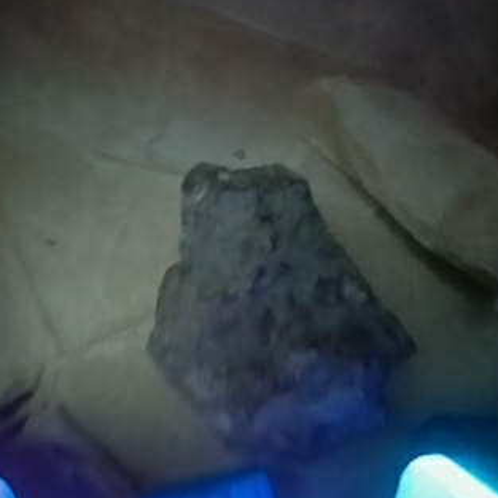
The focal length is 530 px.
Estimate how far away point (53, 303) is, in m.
0.089
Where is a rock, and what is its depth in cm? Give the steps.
Location: (274, 338)
Edge pixels: (183, 201), (342, 439)
Span in pixels = sqrt((342 - 183)**2 + (439 - 201)**2) = 286 px
Physical span ~ 3.6 cm
Distance from the camera = focal length * physical span / span in pixels = 530 * 3.6 / 286 = 6.7 cm
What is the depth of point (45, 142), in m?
0.098
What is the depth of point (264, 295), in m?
0.066
